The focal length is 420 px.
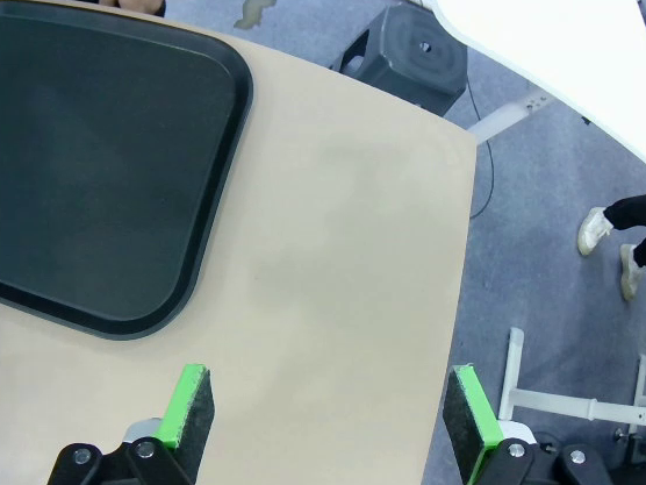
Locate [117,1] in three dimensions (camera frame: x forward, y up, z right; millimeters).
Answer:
(381, 274, -233)

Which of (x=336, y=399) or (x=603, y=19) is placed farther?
(x=603, y=19)

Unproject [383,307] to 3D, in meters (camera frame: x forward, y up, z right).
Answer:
(0.362, -0.057, 0.053)

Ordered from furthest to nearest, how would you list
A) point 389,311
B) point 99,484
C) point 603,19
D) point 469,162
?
point 603,19 > point 469,162 > point 389,311 > point 99,484

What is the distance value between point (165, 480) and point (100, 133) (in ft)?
1.03

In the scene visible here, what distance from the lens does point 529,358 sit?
139.4cm

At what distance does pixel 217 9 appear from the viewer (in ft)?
4.28

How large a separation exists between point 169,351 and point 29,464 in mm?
162

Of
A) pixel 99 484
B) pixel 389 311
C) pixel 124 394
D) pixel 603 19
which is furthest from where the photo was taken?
pixel 603 19

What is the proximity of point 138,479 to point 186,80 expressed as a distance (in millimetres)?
339

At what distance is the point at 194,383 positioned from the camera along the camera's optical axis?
0.12 metres

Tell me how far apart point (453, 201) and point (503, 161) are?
1.27m

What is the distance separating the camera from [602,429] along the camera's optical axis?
144.6 cm

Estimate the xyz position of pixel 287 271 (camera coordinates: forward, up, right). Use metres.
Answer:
(0.343, -0.024, -0.029)

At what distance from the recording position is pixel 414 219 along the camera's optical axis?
38.8cm

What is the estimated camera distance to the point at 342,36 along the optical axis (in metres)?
1.43

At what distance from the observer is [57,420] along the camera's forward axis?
0.26 meters

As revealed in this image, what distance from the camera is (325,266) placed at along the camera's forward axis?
353 millimetres

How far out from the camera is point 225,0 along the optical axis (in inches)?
51.93

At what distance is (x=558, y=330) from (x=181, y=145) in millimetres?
1599

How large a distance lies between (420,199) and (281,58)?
0.626ft

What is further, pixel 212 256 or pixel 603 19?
pixel 603 19

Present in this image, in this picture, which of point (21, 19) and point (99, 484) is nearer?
point (99, 484)
